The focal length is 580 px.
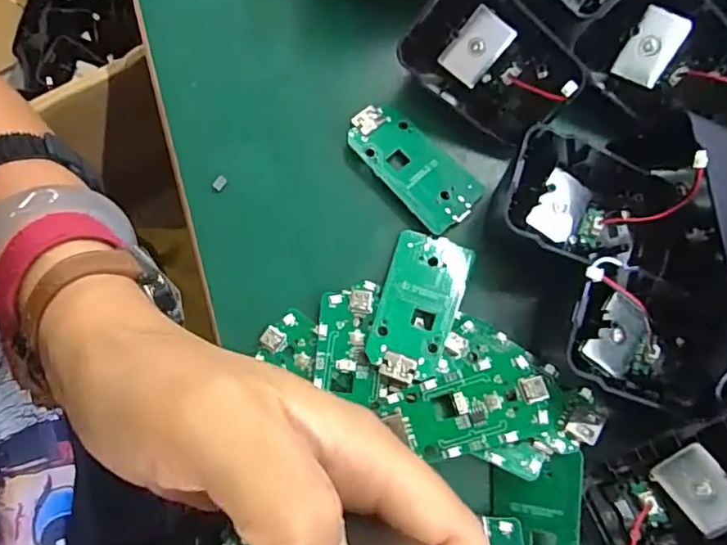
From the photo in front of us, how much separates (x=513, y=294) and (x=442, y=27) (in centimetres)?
11.5

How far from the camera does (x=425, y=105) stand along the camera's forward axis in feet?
0.857

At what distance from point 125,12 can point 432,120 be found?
35.8 cm

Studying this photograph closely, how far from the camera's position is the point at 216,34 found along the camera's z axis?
269mm

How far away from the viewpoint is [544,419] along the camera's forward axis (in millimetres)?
218

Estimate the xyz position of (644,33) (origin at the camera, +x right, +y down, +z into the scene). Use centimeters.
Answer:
(11.4, -9.7, 24.6)

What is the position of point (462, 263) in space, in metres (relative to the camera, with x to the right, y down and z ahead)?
(0.041, -0.004, 0.245)

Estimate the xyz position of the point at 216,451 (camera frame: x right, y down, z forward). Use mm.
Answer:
(-30, 36, 114)

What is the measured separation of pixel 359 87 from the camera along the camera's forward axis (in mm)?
262

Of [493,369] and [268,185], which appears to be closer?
[493,369]

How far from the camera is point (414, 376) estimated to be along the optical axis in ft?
0.738

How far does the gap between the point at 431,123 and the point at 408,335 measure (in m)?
0.098

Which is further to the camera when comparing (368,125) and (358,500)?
(368,125)

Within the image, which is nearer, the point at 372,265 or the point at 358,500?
the point at 358,500

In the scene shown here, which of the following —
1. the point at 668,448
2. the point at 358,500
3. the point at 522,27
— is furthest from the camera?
the point at 522,27

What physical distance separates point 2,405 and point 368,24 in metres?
0.241

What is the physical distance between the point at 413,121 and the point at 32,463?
0.765ft

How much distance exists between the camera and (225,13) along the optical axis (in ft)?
0.889

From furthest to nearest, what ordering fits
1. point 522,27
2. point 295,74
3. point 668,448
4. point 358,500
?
point 295,74 > point 522,27 > point 668,448 > point 358,500

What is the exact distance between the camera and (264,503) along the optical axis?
0.111 m

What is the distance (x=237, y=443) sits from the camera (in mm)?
114

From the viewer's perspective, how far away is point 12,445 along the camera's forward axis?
0.247 m
